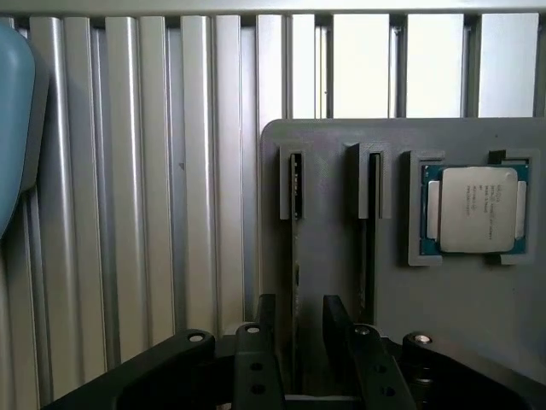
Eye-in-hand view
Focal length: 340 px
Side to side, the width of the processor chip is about 0.037 metres.
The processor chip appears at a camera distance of 0.162 metres.
